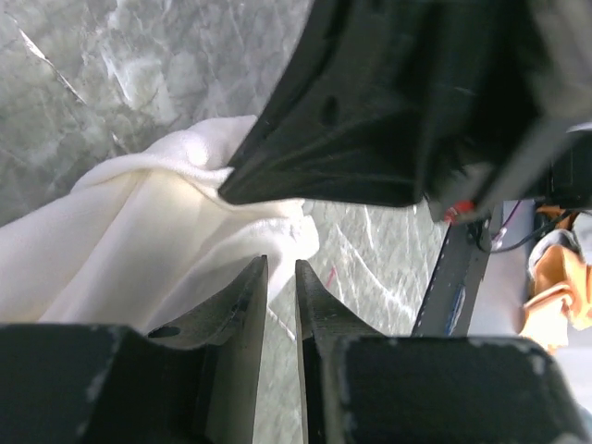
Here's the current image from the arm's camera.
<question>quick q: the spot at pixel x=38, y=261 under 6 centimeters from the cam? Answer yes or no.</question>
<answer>no</answer>
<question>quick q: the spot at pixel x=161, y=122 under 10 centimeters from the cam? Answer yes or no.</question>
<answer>no</answer>
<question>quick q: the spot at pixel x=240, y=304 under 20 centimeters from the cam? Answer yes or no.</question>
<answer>yes</answer>
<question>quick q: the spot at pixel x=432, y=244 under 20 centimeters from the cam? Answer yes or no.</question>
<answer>no</answer>
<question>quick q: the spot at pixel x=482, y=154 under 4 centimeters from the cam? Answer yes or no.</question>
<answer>no</answer>
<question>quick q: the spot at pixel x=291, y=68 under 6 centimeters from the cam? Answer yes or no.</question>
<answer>no</answer>
